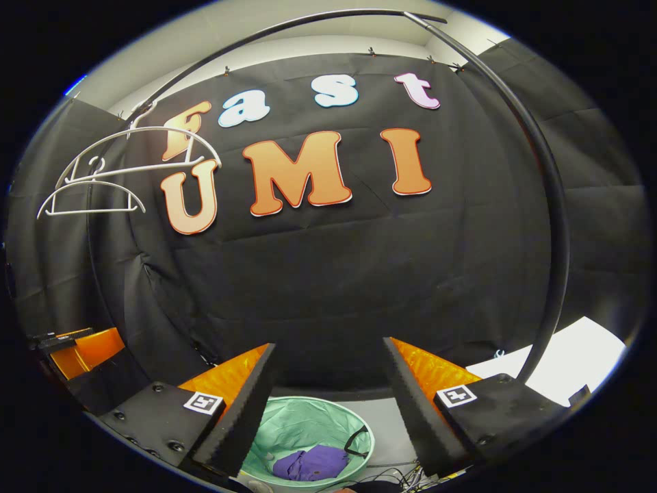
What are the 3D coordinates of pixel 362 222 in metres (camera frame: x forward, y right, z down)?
(0.806, 0.127, -0.100)

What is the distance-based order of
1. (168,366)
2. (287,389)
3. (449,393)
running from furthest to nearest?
(287,389)
(168,366)
(449,393)

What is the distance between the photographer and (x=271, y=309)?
0.857 m

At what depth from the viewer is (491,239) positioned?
30.88 inches

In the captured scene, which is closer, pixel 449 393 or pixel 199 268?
pixel 449 393

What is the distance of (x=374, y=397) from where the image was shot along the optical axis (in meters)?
0.989

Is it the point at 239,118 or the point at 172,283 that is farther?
the point at 172,283

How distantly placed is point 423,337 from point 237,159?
117.9 cm

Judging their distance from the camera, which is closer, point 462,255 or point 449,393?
point 449,393

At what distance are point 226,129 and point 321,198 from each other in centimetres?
55.9

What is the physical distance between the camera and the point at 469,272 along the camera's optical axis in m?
0.808

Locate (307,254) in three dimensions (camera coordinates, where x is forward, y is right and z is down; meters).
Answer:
(0.821, -0.078, 0.034)

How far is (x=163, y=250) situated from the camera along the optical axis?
0.820 meters

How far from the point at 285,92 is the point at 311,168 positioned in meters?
0.485

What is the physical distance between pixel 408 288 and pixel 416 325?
211mm

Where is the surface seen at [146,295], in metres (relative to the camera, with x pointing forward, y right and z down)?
(0.730, -0.847, 0.252)

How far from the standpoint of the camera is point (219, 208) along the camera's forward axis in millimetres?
780

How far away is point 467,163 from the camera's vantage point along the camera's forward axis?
2.465 feet

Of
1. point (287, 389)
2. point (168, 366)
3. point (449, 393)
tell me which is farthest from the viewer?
point (287, 389)

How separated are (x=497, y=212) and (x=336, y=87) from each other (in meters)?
0.964

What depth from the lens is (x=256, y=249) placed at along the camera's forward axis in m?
0.818

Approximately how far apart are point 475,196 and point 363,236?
545 mm

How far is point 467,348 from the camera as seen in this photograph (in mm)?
854
